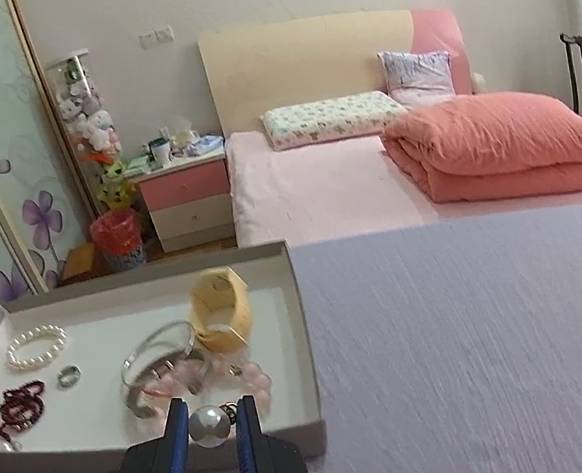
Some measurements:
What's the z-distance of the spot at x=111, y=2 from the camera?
1.76 metres.
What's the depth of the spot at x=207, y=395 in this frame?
0.26 metres.
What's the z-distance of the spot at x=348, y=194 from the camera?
1.27 metres.
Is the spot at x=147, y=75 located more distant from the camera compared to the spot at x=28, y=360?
Yes.
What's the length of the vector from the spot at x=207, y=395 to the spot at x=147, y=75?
2.11 metres.
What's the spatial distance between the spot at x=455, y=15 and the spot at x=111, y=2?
1.95 metres.
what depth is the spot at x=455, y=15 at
2.04 metres.
